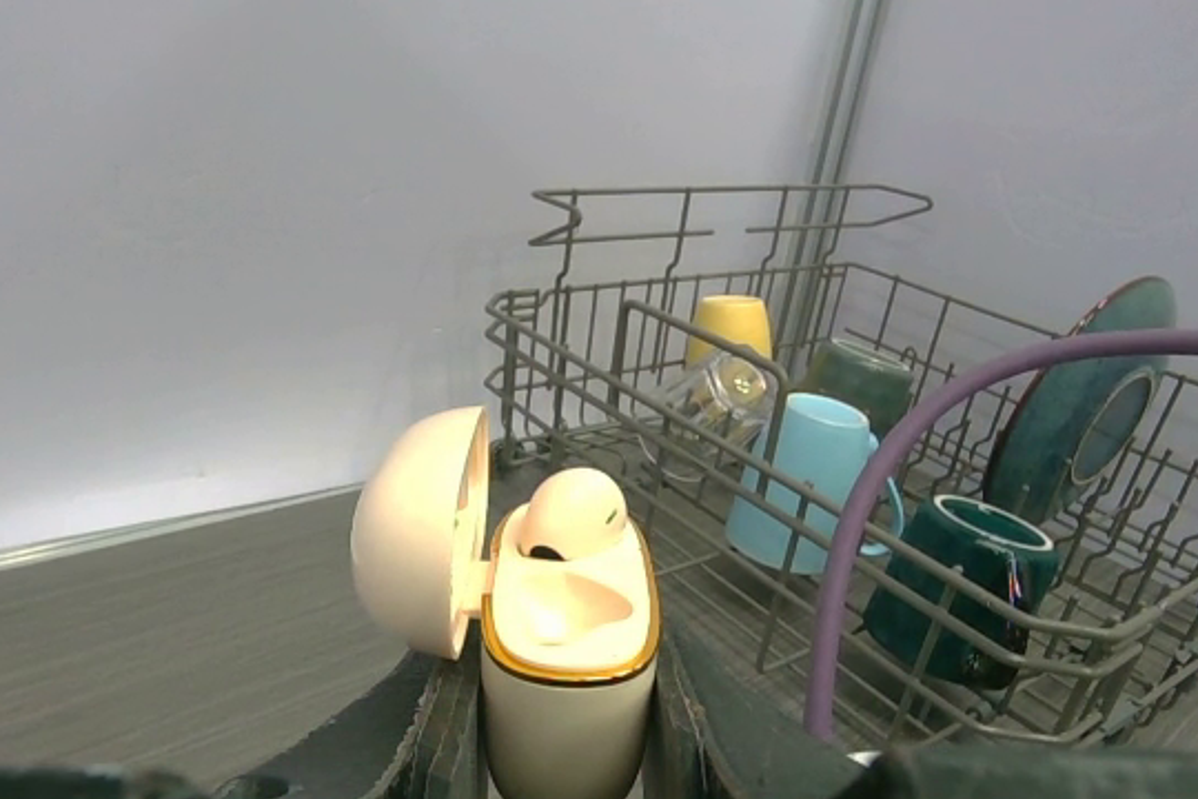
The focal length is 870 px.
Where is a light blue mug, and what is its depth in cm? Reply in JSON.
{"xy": [828, 440], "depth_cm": 55.0}
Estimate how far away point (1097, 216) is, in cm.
74.7
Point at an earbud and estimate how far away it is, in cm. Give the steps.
Position in the image: (575, 518)
Endpoints: (526, 514), (626, 514)
Apparent size = 626 - 526 = 100 px
True size ~ 1.5 cm
Depth = focal length * true size / apparent size = 870 * 1.5 / 100 = 13.1 cm
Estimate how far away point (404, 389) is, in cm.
73.1
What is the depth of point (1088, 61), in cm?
73.0
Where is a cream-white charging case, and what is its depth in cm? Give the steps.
Position in the image: (571, 629)
Endpoints: (404, 434), (641, 759)
Apparent size = sqrt((641 - 404)**2 + (759 - 434)**2) = 402 px
True size ~ 5.1 cm
Depth = focal length * true size / apparent size = 870 * 5.1 / 402 = 11.0 cm
